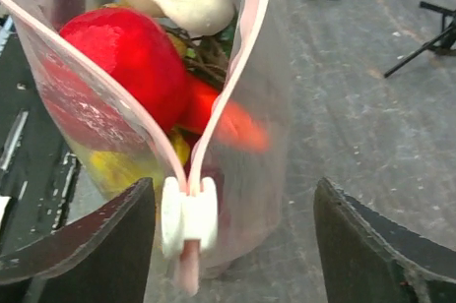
With the gripper as reference, the white slider sits to the left.
